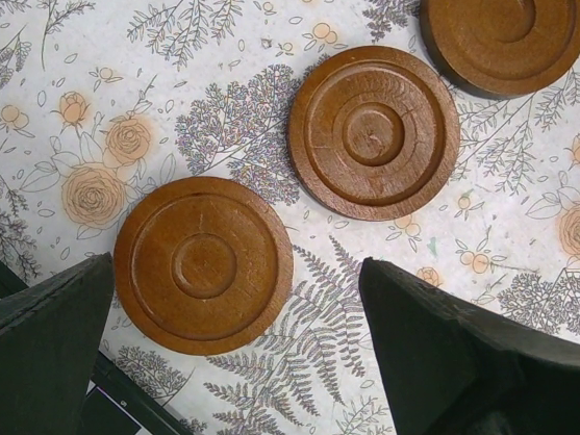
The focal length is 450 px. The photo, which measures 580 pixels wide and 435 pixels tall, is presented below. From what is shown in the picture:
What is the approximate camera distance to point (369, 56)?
11.18 inches

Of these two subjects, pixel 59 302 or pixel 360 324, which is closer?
pixel 59 302

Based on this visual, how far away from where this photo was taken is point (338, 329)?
0.968 feet

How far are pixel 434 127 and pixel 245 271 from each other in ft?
0.495

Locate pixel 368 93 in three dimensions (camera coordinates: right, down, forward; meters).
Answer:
(0.048, -0.078, 0.287)

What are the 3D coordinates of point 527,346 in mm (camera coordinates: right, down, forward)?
(42, 23, 84)

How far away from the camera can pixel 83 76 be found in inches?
10.43

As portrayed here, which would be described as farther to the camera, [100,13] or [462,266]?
[462,266]

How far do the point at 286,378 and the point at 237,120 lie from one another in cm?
16.8

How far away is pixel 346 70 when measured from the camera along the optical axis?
28.3 centimetres

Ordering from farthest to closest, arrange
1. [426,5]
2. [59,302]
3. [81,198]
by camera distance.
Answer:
1. [426,5]
2. [81,198]
3. [59,302]

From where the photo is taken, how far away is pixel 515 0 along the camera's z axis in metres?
0.306

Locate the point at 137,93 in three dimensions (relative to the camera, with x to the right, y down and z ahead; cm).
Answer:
(-9.5, -7.8, 27.1)

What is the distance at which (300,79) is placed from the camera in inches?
11.34

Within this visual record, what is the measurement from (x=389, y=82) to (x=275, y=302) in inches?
6.12

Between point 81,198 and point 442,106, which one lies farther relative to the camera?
point 442,106

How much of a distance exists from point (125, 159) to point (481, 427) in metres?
0.242

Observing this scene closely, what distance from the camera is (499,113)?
0.311m

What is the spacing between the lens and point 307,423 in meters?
0.292

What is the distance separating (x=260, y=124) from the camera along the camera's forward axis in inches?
11.19

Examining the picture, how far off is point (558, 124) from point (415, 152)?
105 millimetres

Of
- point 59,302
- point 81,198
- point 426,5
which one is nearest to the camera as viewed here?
point 59,302

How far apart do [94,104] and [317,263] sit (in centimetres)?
17.3
